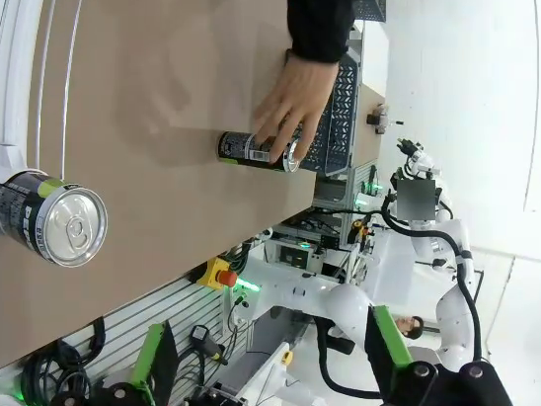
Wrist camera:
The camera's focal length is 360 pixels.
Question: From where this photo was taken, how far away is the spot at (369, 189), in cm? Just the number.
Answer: 296.7

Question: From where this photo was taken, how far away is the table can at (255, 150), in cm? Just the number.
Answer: 59.0

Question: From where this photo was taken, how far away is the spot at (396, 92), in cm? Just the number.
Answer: 424.2

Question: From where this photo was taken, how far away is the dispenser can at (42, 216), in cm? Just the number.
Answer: 19.1

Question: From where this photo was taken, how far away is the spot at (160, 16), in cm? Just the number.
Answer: 42.5

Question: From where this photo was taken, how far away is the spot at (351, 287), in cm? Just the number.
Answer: 93.1

